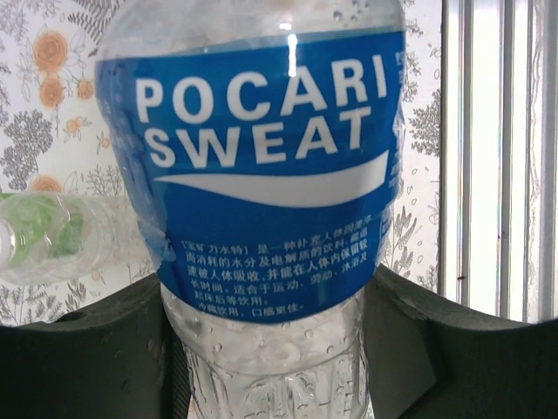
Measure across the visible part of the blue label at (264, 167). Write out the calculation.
Real span ≈ 4.9 cm
Opposite edges: (248, 49), (285, 320)
Apparent span = √((285 − 248)² + (320 − 49)²) = 274 px
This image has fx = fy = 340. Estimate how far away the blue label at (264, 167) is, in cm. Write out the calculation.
Depth = focal length × real span / apparent span = 340 × 4.9 / 274 = 6.1 cm
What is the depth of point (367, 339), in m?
0.112
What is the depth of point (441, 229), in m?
0.279
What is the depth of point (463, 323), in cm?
6.7
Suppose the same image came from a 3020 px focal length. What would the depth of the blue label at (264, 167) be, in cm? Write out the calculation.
Depth = focal length × real span / apparent span = 3020 × 4.9 / 274 = 54.0 cm
